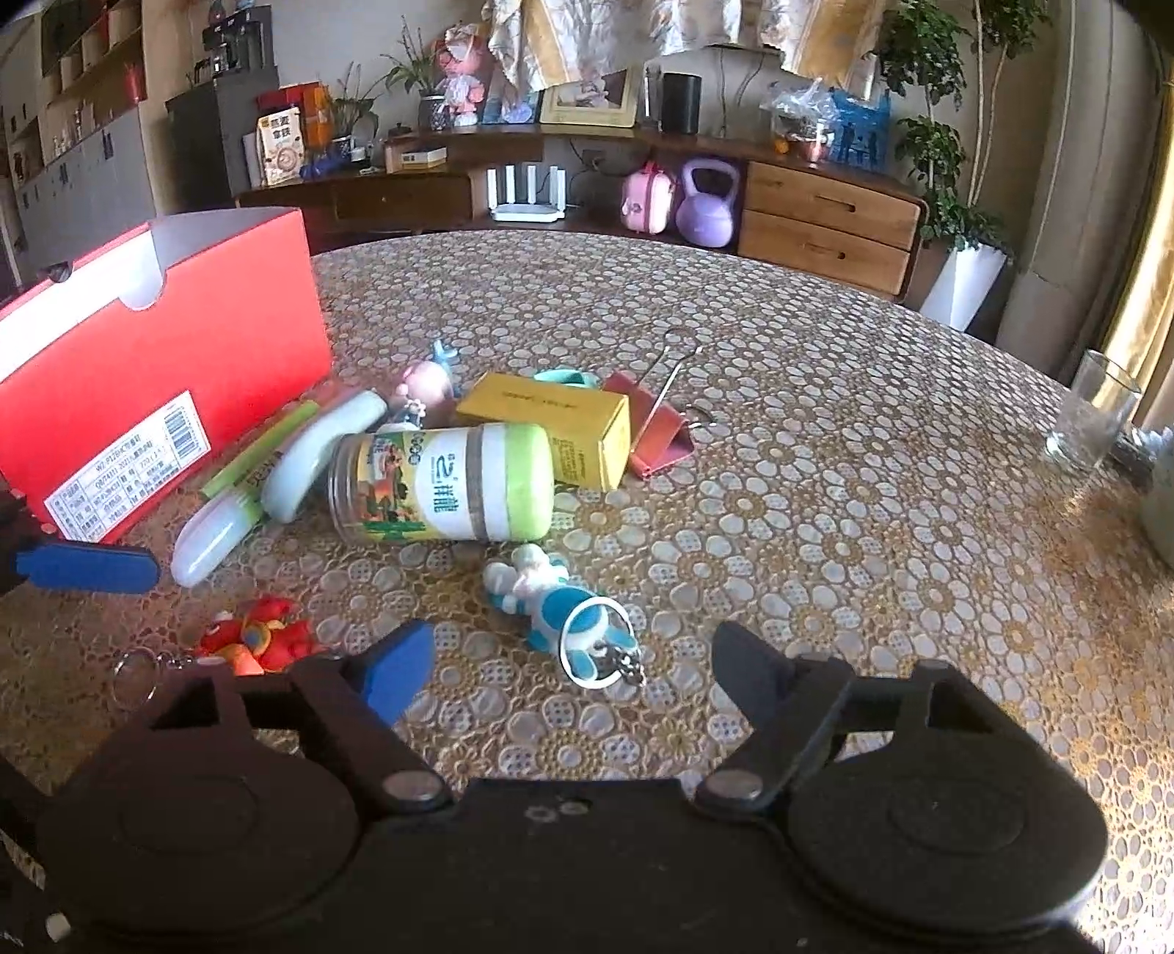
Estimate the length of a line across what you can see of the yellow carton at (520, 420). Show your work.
Actual size ≈ 7.8 cm
Endpoints: (457, 405), (631, 448)
Size in pixels = √((631 − 457)² + (448 − 405)²) = 179 px
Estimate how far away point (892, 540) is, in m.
0.221
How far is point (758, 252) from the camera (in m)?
1.380
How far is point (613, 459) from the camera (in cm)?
22.2
